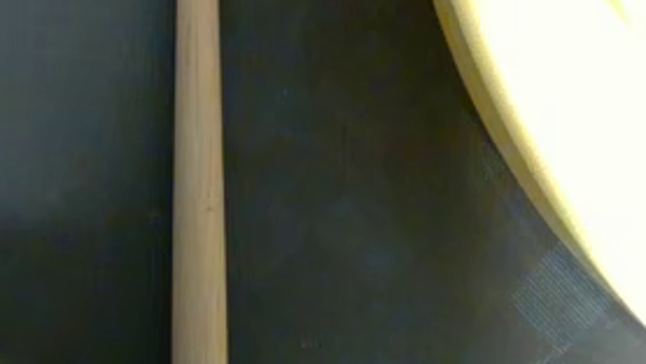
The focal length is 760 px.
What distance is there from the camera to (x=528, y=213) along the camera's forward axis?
10.7 centimetres

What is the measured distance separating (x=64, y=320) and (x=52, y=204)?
1.4 cm

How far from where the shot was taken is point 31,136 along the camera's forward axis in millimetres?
89

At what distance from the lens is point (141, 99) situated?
0.305 feet

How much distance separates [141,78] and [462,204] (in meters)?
0.045

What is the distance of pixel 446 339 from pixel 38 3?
67 millimetres

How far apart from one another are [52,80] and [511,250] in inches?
2.49

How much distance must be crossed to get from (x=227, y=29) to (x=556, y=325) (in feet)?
0.191

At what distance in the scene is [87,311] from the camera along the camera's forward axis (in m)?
0.090

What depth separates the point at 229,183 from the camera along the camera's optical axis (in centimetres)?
9.6

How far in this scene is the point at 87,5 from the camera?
0.302 ft

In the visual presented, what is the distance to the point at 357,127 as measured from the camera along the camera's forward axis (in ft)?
0.330

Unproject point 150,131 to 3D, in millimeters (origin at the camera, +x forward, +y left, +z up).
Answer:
(93, 22, 6)

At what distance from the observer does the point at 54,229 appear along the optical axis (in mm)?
89

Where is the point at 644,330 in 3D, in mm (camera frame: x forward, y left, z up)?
(110, -43, -20)

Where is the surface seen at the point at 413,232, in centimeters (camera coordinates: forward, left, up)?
(10.2, -1.1, -0.7)

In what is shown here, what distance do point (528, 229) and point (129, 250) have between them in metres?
0.053

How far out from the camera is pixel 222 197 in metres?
0.095
